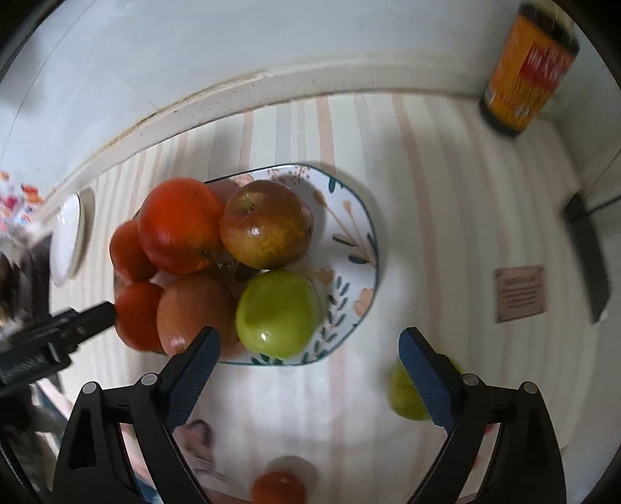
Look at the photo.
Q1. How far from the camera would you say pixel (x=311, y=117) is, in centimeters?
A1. 21.8 centimeters

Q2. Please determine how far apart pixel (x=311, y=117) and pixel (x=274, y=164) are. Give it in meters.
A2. 0.067 meters

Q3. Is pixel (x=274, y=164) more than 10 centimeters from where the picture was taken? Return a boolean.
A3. true

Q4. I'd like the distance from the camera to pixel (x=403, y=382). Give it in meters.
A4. 0.138 meters

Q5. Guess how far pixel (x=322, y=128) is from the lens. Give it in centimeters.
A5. 21.4 centimeters

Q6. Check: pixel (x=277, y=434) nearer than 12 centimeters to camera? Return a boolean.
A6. false

